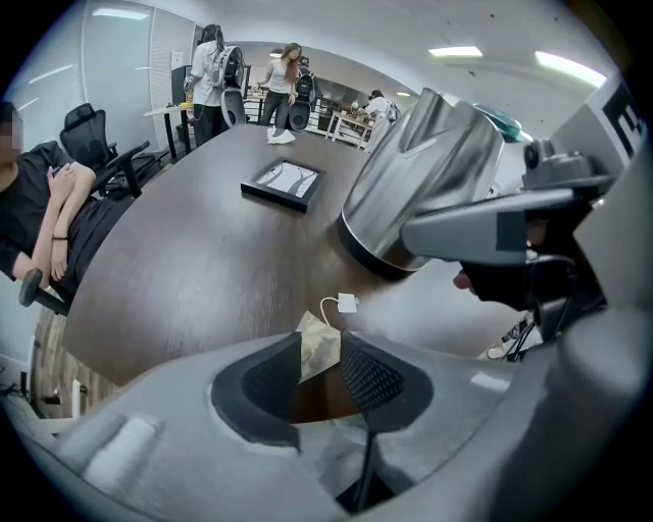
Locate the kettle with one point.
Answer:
(429,173)

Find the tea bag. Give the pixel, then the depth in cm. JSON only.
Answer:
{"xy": [318, 352], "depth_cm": 14.3}

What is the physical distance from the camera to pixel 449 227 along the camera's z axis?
0.076 m

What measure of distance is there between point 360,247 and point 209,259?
17.8 cm

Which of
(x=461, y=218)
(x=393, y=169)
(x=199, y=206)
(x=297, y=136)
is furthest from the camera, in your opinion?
(x=297, y=136)

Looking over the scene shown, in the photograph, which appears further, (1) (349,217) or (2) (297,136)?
(2) (297,136)

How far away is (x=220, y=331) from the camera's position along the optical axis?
0.119 m

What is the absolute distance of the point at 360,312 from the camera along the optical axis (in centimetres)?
16.3

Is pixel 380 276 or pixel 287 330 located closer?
pixel 287 330

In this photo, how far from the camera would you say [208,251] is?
0.511 ft

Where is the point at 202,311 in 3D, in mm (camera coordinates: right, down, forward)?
(-120, 48, 123)

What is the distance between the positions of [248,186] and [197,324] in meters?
0.200

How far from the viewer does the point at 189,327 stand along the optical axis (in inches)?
4.38

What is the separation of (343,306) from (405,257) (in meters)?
0.090

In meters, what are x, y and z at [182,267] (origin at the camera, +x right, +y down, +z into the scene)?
(-0.162, 0.006, 0.137)

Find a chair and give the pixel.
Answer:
(86, 133)

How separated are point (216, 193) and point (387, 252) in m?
0.266

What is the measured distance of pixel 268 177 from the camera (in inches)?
9.08

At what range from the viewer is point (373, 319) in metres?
0.162

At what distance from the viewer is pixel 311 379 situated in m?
0.129
